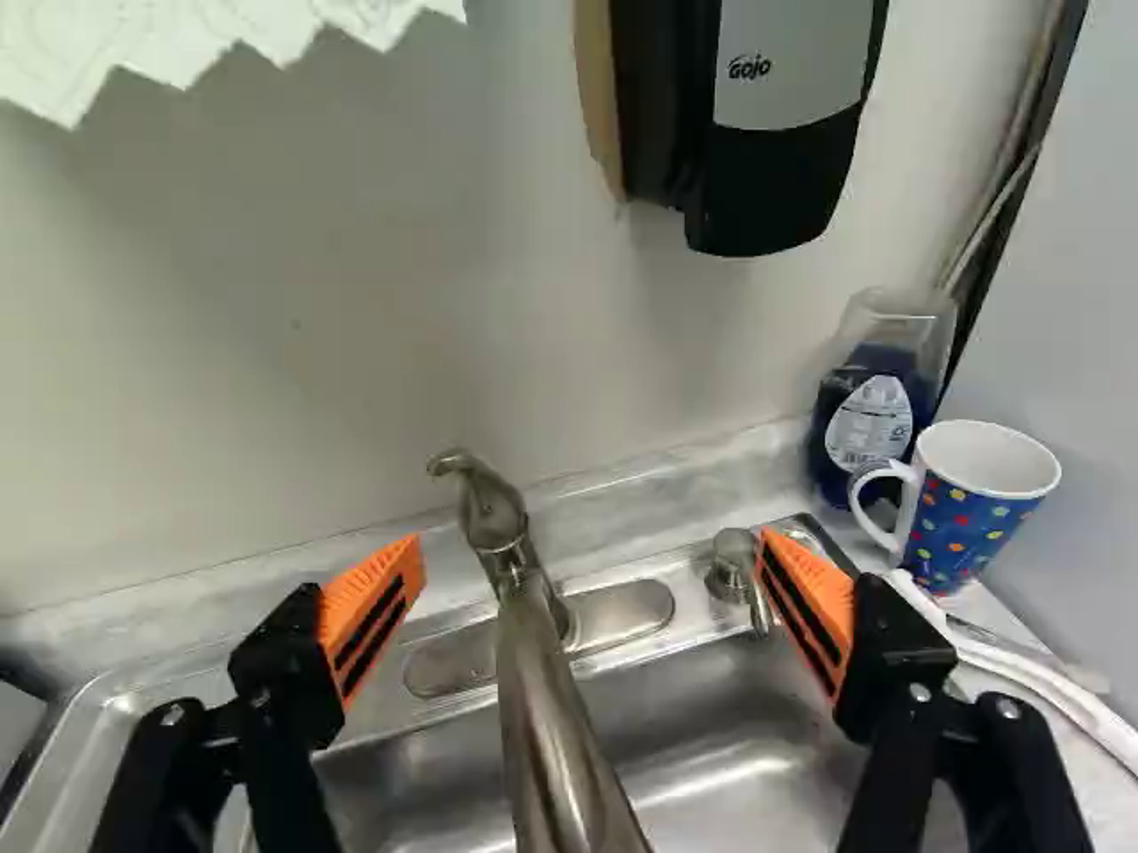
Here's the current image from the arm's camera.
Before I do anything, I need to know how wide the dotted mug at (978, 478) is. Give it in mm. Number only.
91
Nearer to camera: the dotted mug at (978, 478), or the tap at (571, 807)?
tap
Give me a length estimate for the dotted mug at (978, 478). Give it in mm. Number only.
137
